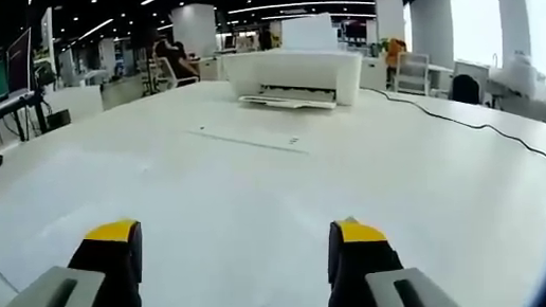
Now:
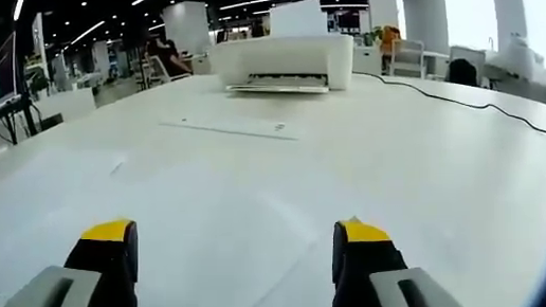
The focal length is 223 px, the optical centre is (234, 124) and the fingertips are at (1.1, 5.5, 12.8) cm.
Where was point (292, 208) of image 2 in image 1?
[303, 214]
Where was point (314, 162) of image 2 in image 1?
[323, 174]
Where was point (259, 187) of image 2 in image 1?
[269, 197]
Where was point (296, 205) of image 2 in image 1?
[307, 212]
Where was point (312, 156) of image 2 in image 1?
[321, 168]
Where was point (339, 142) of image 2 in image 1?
[345, 157]
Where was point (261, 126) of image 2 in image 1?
[273, 138]
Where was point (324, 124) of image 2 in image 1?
[332, 139]
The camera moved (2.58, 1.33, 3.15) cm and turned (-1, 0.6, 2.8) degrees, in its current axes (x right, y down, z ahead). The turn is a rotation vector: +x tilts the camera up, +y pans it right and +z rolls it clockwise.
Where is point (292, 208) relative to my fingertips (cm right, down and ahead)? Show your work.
Match in image 1: (303, 214)
Lens distortion: too large to triangulate
Depth by eye ≈ 17.9 cm
Right of the camera ≈ 5.1 cm
Down from the camera ≈ 7.3 cm
From the fingertips = (right, down, depth) − fingertips = (5.1, 7.3, 17.9) − (1.1, 5.5, 12.8) = (4.0, 1.8, 5.1) cm
If I closed now, would that point be between the fingertips? no
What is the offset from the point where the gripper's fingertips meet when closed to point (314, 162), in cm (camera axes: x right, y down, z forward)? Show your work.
Match in image 1: (323, 174)
Lens distortion: small
Without the rotation = (323, 174) rotated by (1, -0.6, -2.8) degrees = (322, 165)
Disparity in x = 322 − 314 = 8 px, too small to triangulate
Depth by eye ≈ 24.3 cm
Right of the camera ≈ 9.3 cm
Down from the camera ≈ 4.4 cm
From the fingertips = (right, down, depth) − fingertips = (9.3, 4.4, 24.3) − (1.1, 5.5, 12.8) = (8.2, -1.1, 11.5) cm
If I closed now, would that point be between the fingertips? no
